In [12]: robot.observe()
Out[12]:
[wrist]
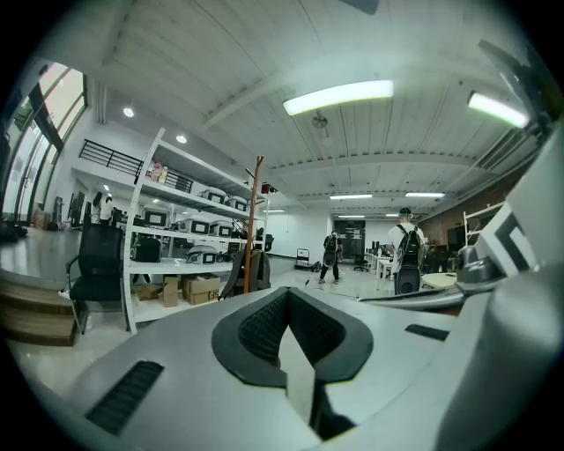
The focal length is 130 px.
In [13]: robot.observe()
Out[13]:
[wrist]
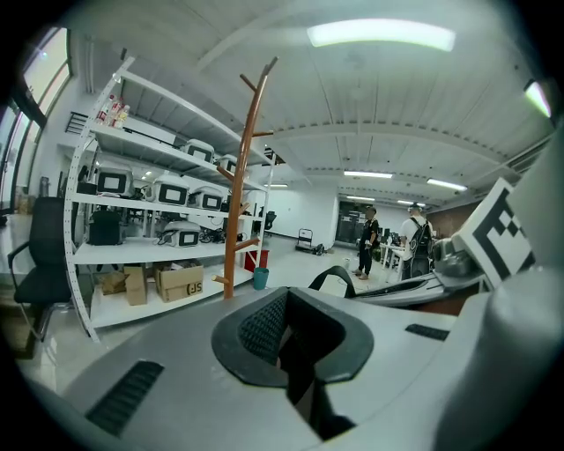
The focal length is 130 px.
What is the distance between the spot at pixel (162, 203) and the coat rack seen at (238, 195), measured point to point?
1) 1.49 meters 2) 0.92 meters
2)
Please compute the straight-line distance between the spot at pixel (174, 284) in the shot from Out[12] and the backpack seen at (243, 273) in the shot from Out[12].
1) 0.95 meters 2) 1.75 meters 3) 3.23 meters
1)
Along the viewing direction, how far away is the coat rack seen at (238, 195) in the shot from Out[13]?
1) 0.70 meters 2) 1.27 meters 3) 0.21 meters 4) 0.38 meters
4)
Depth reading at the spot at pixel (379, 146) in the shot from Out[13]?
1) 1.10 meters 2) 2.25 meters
2)
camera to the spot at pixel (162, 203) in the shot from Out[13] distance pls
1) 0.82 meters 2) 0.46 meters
1)
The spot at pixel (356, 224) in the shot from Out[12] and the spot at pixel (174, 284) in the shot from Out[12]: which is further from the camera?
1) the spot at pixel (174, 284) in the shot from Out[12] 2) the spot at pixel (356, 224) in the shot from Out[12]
2)
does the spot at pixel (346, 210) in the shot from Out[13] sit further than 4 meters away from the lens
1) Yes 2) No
1)
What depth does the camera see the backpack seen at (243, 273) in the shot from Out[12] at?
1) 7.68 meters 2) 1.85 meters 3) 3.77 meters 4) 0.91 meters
4)
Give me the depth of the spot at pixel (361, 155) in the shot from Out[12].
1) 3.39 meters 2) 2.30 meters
2)
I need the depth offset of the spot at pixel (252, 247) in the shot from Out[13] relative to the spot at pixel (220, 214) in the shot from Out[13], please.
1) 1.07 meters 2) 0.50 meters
2)
